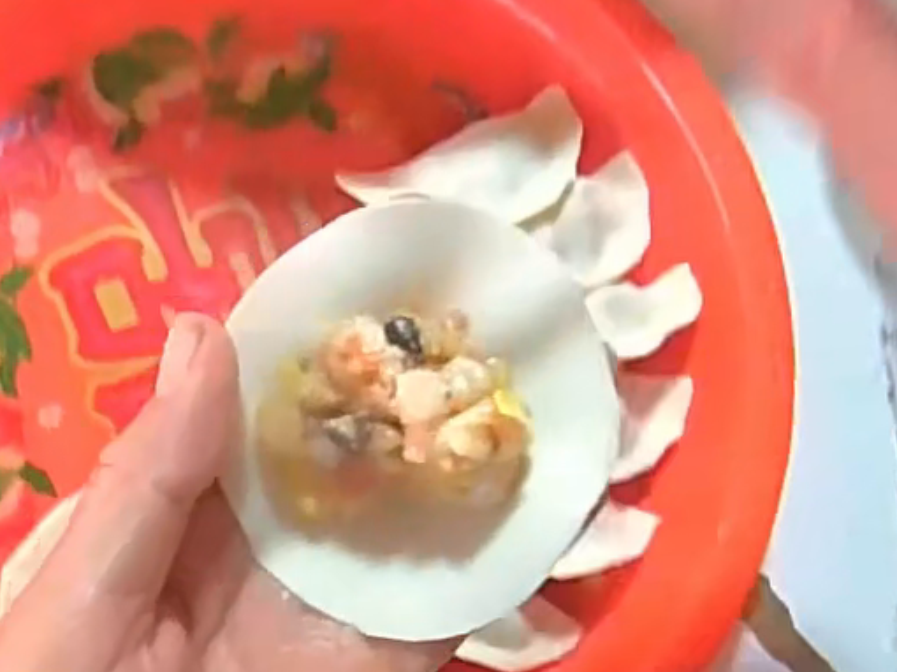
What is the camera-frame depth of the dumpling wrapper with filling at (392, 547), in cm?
19.0
